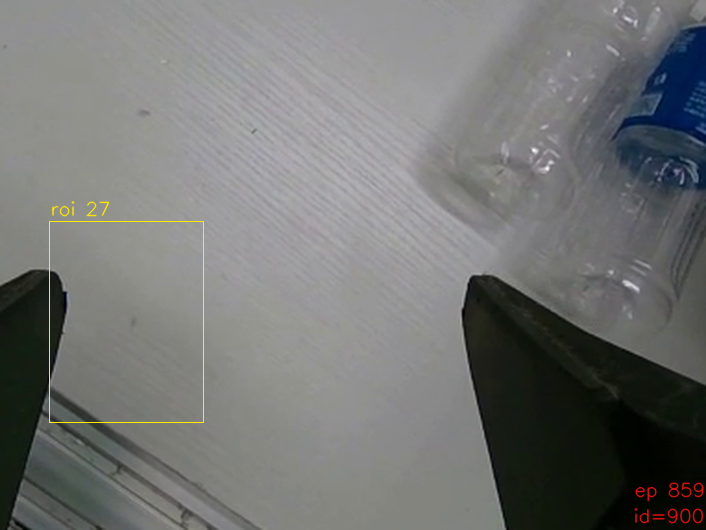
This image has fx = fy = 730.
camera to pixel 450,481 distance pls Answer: 39.1 centimetres
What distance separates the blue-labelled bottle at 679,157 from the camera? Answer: 39.5 centimetres
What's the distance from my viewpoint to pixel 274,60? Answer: 37.2 centimetres
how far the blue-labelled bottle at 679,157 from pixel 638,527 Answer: 35.4 centimetres
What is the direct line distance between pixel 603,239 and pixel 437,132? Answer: 11.4 centimetres
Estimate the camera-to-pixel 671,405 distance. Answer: 8.5 centimetres
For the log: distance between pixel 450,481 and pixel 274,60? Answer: 23.8 centimetres
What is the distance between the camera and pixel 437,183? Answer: 39.6 centimetres
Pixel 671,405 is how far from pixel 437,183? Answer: 31.7 centimetres
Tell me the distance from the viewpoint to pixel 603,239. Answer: 42.3 centimetres
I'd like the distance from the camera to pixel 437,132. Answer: 39.8 centimetres
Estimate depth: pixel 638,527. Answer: 8.1 centimetres
